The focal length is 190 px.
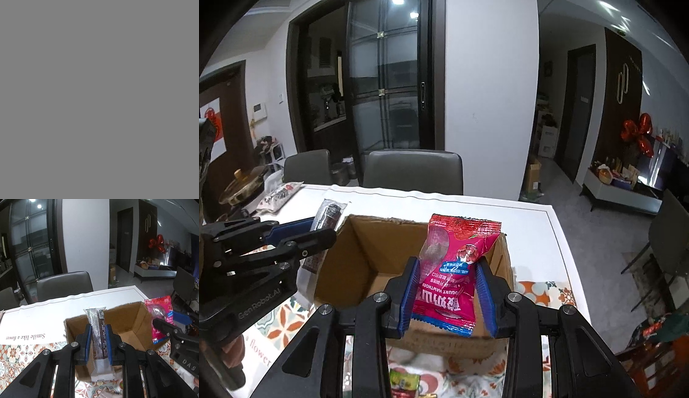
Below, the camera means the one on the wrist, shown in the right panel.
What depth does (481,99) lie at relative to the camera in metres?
1.05

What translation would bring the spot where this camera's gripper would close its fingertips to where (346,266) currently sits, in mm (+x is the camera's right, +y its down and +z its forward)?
(-160, 51, 128)

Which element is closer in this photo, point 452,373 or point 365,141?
point 452,373

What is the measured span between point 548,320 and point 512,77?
1291mm

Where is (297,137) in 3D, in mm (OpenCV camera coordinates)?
(-1533, -759, 1373)

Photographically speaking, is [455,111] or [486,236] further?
[455,111]

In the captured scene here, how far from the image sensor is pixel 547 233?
46.1cm

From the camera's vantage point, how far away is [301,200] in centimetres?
58.8

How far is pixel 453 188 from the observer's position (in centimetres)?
63.0

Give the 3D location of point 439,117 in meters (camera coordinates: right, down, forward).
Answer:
(-0.054, -0.633, 1.169)

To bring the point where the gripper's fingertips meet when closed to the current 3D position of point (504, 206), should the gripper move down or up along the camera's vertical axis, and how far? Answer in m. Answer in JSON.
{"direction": "up", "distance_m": 0.051}

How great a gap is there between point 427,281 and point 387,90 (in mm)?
1508

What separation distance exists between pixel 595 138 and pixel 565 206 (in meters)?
0.98

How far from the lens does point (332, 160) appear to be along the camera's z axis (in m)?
2.02

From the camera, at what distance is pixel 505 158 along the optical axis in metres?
1.27

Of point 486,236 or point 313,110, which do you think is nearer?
point 486,236

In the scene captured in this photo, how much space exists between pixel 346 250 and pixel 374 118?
1.41 m

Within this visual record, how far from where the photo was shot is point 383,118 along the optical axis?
52.19 inches

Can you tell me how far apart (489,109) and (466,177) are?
1.791ft

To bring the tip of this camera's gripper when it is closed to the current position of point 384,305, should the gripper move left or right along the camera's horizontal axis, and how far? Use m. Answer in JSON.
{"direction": "left", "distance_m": 0.027}

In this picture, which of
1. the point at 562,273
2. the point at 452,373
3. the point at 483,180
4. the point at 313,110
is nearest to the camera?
the point at 452,373

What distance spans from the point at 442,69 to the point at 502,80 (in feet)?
1.26

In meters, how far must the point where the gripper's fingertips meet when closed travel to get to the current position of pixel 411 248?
0.17

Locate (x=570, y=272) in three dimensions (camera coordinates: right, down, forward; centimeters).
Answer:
(28.4, 14.0, 35.1)

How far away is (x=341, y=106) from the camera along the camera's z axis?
8.284 ft

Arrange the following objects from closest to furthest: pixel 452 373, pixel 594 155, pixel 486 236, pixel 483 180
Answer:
pixel 486 236 < pixel 452 373 < pixel 483 180 < pixel 594 155

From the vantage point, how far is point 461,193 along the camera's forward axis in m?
0.64
